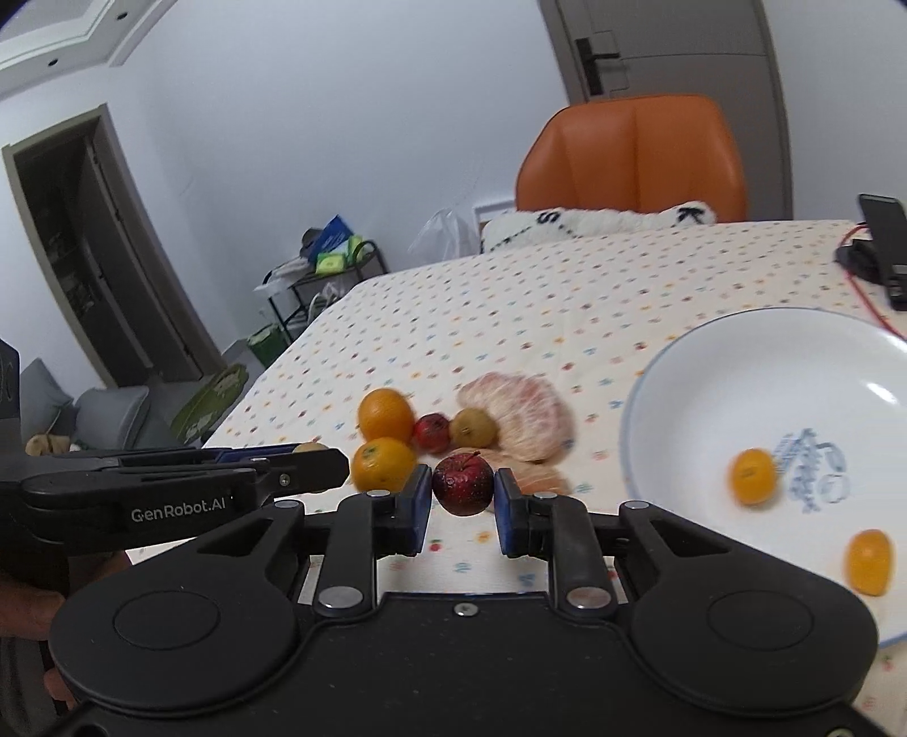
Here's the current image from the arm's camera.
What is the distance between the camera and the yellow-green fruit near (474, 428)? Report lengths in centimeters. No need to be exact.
24 cm.
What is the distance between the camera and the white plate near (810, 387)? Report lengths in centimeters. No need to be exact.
19 cm.
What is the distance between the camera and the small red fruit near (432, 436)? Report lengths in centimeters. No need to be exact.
25 cm.
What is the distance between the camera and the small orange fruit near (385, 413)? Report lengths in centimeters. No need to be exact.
26 cm.
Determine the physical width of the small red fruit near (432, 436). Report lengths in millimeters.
22 mm.
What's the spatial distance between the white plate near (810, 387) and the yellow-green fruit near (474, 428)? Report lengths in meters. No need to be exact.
0.21 m.
